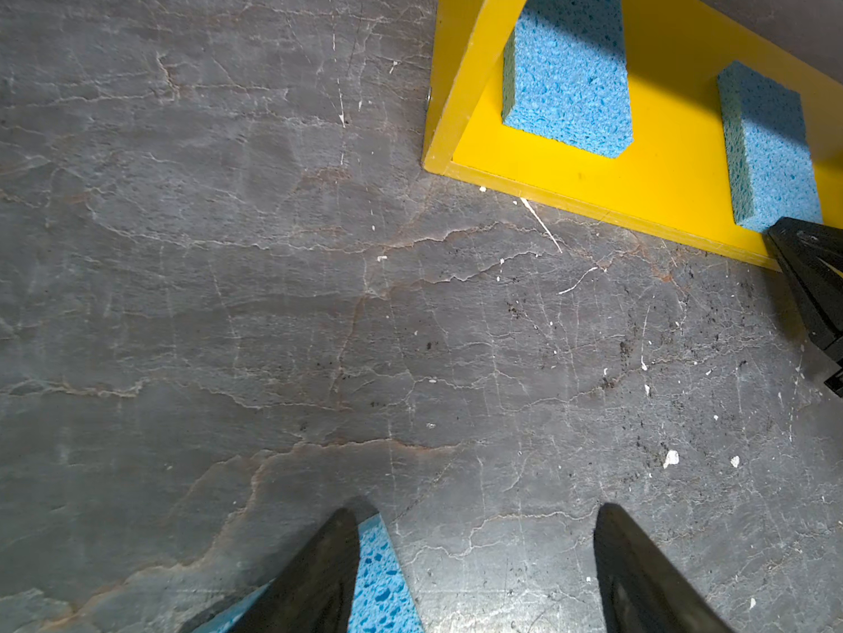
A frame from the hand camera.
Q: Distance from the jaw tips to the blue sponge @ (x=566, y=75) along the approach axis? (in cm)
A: 18.0 centimetres
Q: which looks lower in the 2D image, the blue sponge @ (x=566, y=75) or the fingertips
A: the fingertips
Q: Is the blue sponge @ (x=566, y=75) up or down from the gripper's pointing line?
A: up
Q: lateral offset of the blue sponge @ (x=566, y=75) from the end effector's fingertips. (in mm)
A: right 49 millimetres
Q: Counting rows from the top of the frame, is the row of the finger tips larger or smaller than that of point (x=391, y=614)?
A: smaller
